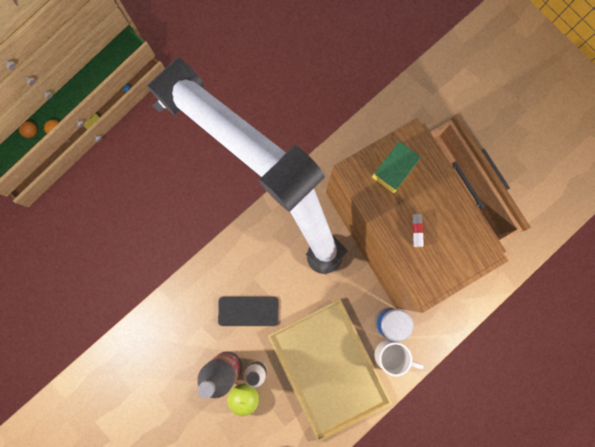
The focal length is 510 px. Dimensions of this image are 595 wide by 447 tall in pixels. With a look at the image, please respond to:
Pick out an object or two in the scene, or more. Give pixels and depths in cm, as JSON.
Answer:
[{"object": "can", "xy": [394, 324], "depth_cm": 116.8}, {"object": "battery", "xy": [417, 230], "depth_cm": 102.0}, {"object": "phone", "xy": [248, 311], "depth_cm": 127.1}, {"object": "tray", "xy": [329, 370], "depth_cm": 125.7}]

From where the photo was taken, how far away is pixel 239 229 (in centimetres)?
130.6

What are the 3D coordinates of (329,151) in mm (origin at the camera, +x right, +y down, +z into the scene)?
(83, -188, 1334)

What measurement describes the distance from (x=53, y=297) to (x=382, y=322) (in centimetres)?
147.1

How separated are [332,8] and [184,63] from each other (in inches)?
61.15

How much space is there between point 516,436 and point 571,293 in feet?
1.99

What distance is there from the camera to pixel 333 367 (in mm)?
1258

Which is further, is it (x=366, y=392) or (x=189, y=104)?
(x=366, y=392)

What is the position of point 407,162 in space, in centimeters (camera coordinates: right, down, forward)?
(22.0, -12.2, 102.2)

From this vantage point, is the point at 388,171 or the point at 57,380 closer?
the point at 388,171

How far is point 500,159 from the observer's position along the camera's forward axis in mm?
1333

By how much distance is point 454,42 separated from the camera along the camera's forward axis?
1.38 m

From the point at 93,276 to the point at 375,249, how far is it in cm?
139.4

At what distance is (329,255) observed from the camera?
1.11 meters

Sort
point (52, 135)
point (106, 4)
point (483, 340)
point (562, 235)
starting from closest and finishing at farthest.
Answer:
1. point (562, 235)
2. point (106, 4)
3. point (52, 135)
4. point (483, 340)

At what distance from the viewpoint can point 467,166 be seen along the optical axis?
127.3 cm

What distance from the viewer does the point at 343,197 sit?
1115 millimetres

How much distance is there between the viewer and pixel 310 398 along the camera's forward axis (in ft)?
4.10
